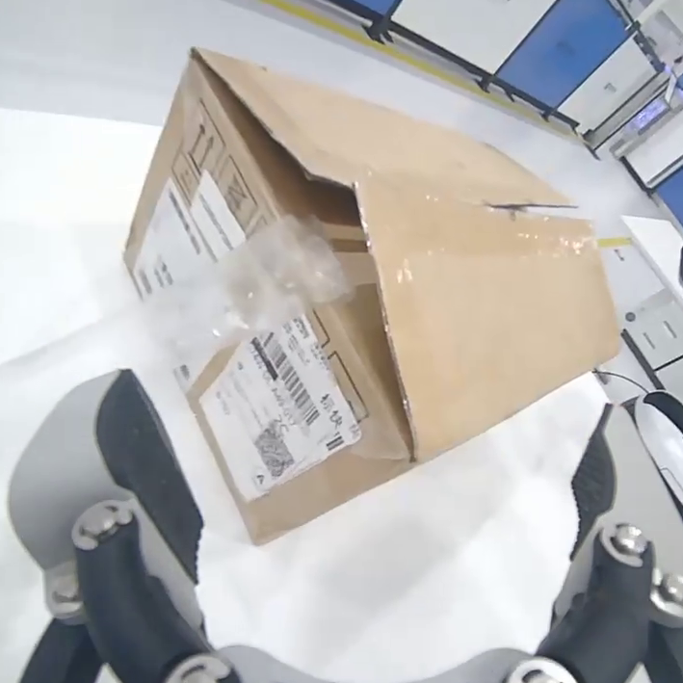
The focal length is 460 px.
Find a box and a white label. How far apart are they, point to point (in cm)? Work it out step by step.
Box: pixel (471, 302), depth ≈ 22.9 cm
White label: pixel (278, 415), depth ≈ 23.8 cm
Gap in the image plane ≈ 11.3 cm
Depth gap = 23.8 - 22.9 = 0.9 cm
Straight-line distance = √(gap in the image plane² + depth gap²) = √(11.3² + 0.9²) = 11.3 cm
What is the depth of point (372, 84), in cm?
242.9
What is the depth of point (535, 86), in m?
4.07
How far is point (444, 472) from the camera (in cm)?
43.1
